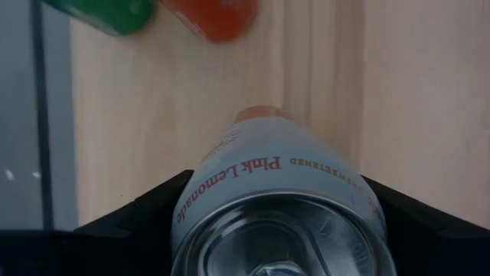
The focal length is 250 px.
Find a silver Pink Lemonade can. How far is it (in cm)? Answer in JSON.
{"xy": [279, 217], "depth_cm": 5.9}
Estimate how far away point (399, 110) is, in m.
0.23
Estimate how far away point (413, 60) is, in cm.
22.3
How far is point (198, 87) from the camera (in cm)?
21.0
